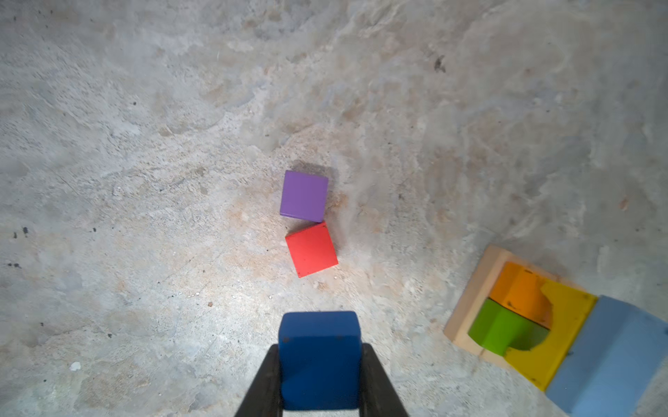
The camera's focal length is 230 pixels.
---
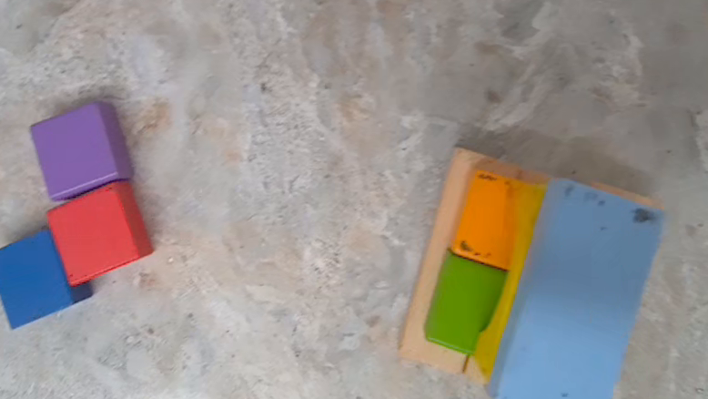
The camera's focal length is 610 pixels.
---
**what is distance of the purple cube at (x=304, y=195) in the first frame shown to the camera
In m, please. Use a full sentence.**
From the lens, the purple cube at (x=304, y=195) in the first frame shown is about 0.160 m away.

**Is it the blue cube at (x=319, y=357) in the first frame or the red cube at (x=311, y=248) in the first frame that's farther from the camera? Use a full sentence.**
Of the two, the blue cube at (x=319, y=357) in the first frame and the red cube at (x=311, y=248) in the first frame, the farther is the red cube.

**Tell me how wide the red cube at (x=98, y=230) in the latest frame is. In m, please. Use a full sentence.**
The real-world width of the red cube at (x=98, y=230) in the latest frame is close to 0.035 m.

